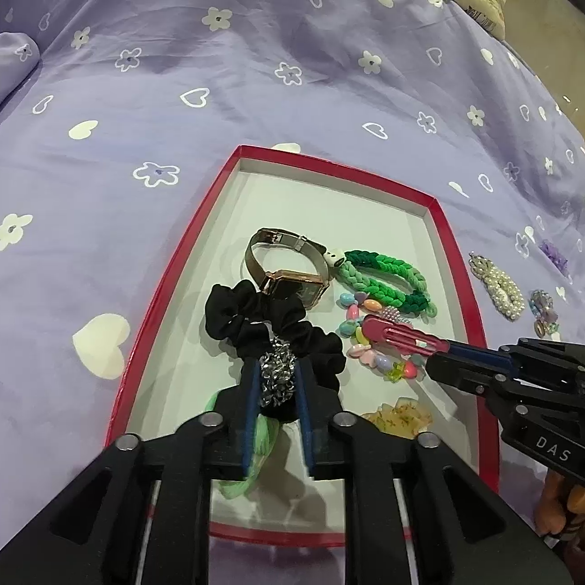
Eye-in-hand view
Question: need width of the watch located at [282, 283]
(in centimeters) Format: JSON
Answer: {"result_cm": 6.0}

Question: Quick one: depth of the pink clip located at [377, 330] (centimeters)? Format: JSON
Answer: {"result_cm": 16.4}

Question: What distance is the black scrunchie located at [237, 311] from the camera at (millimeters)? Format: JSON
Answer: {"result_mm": 150}

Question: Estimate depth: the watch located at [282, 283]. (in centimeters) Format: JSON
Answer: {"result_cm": 16.3}

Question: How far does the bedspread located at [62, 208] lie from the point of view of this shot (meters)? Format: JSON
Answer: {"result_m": 0.170}

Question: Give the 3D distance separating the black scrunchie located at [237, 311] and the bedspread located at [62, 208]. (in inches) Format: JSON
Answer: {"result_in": 6.9}

